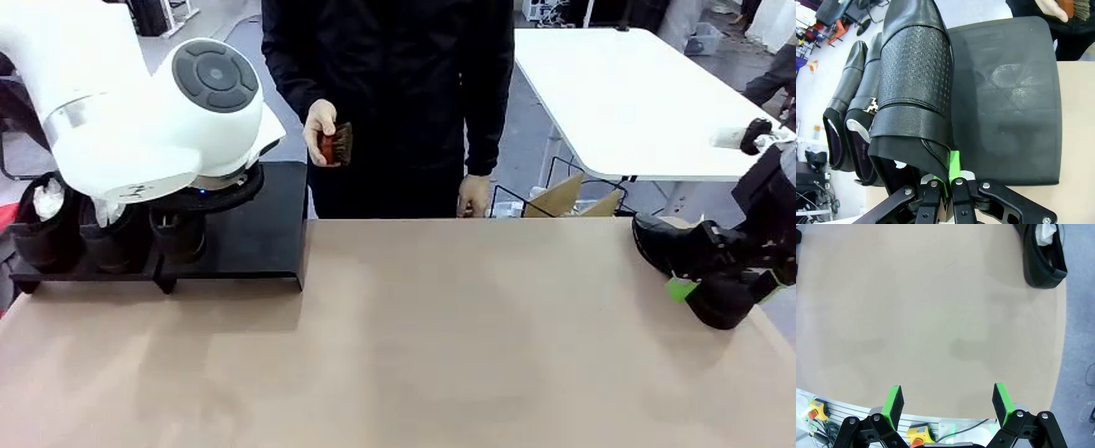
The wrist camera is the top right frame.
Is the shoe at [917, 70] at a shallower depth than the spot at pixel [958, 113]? yes
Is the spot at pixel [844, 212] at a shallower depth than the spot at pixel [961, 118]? no
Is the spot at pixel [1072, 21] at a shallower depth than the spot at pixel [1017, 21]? no
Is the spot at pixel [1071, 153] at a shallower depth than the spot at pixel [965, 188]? no
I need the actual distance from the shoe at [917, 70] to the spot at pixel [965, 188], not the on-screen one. 8.8 cm
